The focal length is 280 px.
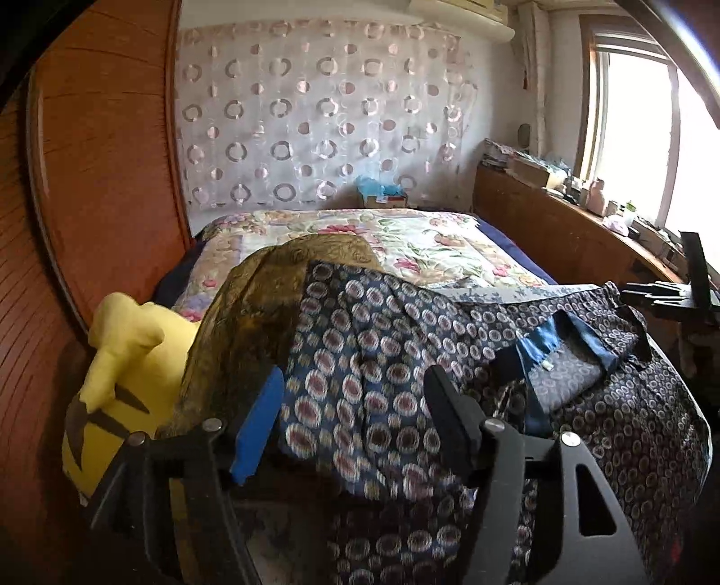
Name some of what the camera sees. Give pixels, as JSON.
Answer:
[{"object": "patterned garment", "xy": [450, 341]}]

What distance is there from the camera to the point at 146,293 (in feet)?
2.143

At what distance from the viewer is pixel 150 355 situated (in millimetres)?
315

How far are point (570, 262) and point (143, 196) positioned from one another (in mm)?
1927

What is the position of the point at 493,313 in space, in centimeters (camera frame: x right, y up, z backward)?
(16.4, -1.3, -29.4)

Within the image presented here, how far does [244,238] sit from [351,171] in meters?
1.086

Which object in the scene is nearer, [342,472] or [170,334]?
[342,472]

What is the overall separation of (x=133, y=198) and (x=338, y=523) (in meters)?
0.854

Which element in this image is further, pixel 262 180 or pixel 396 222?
pixel 262 180

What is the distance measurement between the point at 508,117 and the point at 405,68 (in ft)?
3.061

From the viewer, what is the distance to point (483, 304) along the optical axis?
31.0 centimetres

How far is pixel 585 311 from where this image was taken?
31.9cm

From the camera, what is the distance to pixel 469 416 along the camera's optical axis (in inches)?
3.09

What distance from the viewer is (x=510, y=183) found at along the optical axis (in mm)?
1548

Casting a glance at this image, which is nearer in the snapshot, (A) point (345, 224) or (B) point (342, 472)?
(B) point (342, 472)

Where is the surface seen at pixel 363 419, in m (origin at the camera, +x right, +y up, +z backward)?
(0.006, -0.064, -0.144)

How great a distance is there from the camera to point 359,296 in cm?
20.2

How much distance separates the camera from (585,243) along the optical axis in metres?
1.073
